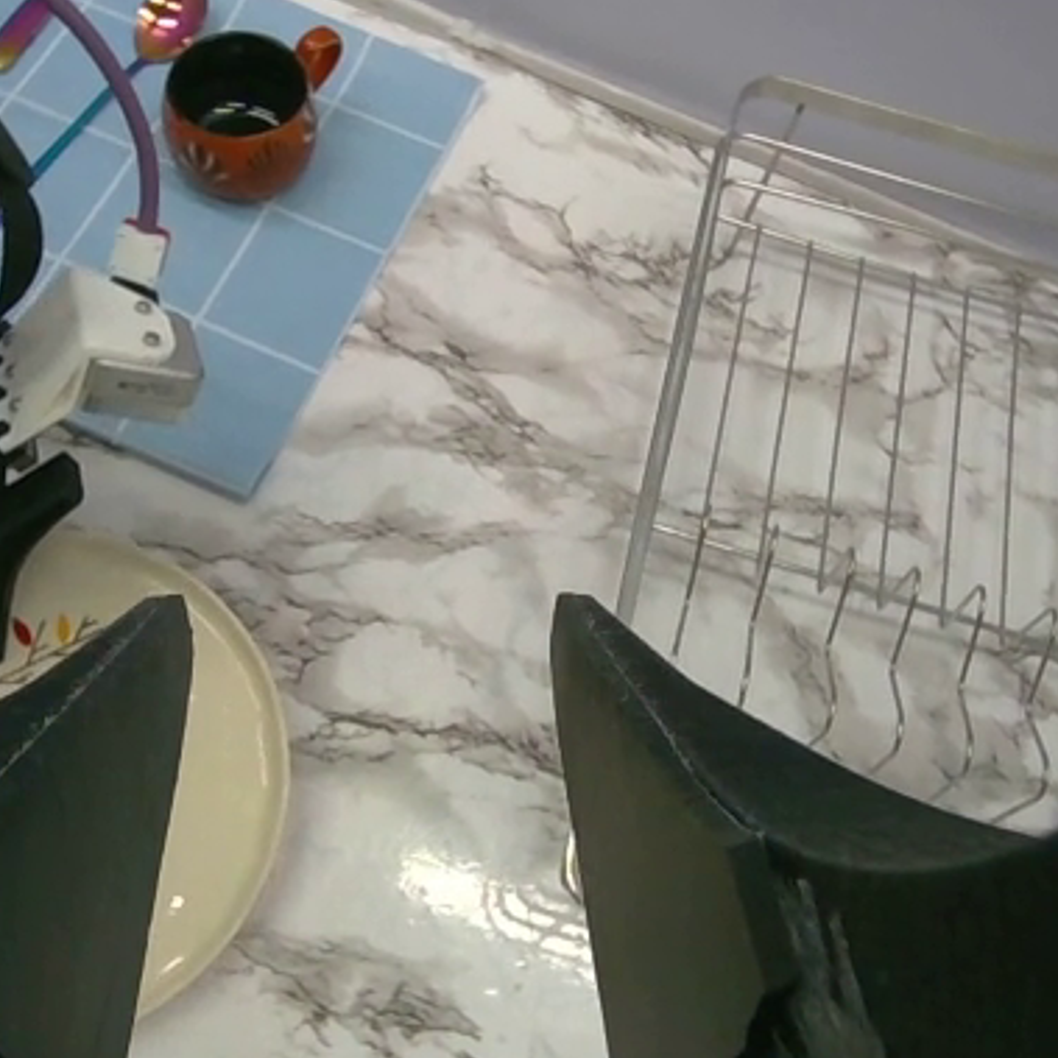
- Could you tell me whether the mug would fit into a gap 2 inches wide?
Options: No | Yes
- No
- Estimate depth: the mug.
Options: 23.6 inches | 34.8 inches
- 23.6 inches
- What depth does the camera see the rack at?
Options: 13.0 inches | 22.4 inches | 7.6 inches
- 22.4 inches
